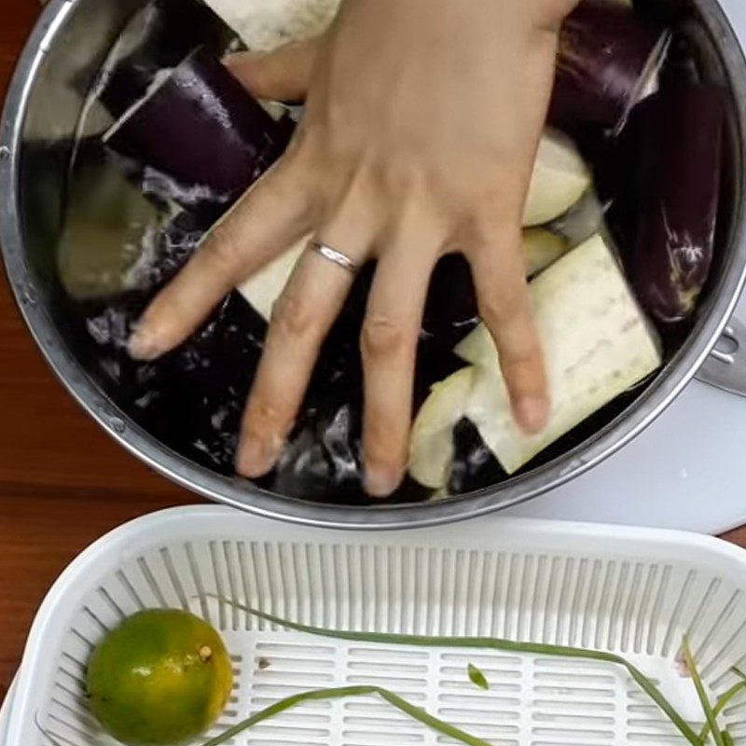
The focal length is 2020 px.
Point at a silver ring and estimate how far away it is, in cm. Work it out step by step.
Location: (334, 256)
Edge pixels: (310, 242), (359, 270)
Size in the image = sqrt((359 - 310)**2 + (270 - 242)**2) = 56 px
Physical size ~ 1.8 cm
Distance = focal length * physical size / size in the image = 2020 * 1.8 / 56 = 64.9 cm
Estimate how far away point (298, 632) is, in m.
0.758
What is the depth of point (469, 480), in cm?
66.8
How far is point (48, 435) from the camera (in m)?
0.753
